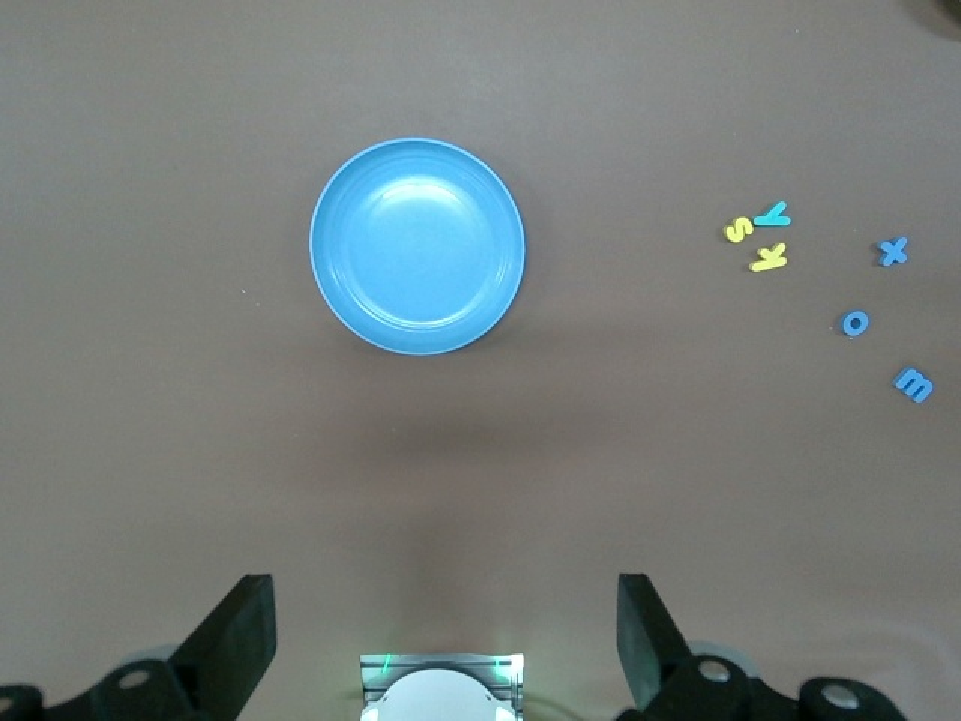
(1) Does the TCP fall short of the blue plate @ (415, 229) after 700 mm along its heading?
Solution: no
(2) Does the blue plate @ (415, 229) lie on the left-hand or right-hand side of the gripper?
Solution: left
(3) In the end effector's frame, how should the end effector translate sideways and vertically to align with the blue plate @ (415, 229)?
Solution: 56 mm to the left and 158 mm up
